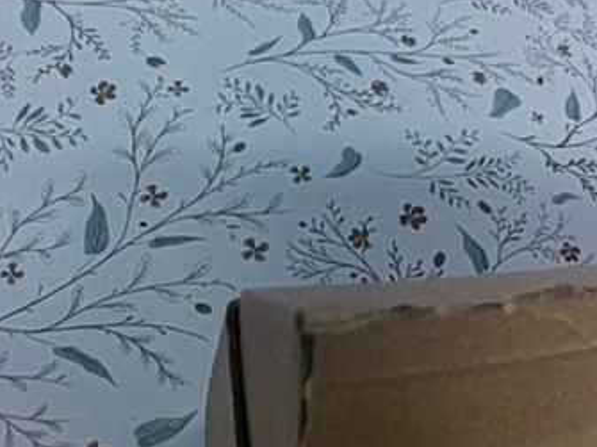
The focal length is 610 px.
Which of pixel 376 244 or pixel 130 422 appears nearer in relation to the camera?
pixel 130 422

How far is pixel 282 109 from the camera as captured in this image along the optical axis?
1.191 feet

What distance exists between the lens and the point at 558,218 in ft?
1.182

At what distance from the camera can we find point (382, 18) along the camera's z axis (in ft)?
1.364

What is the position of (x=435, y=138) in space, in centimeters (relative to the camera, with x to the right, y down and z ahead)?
(8.6, -5.3, 37.2)

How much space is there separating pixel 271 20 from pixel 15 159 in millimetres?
192

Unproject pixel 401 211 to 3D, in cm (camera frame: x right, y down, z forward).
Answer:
(5.9, -0.7, 34.4)

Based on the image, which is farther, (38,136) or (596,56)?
(596,56)

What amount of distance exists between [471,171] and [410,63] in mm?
89

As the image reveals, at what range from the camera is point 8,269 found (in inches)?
11.43

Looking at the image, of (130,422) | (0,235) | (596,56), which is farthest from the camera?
(596,56)

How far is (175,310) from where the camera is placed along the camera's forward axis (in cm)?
29.6

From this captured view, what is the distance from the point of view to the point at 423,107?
38.2 cm

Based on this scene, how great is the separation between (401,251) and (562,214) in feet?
0.382

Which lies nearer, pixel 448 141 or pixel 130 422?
pixel 130 422

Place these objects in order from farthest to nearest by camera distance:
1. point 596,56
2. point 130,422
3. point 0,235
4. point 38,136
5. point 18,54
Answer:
point 596,56 > point 18,54 > point 38,136 > point 0,235 > point 130,422

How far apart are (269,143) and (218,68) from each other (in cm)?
6.4

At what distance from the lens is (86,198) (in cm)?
31.5

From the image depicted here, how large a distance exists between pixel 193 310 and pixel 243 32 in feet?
0.630

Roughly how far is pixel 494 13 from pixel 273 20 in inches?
7.03

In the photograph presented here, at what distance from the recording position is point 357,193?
1.132 ft

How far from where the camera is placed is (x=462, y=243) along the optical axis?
341 mm

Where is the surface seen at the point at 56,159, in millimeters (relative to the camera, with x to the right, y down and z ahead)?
(-136, -35, 323)
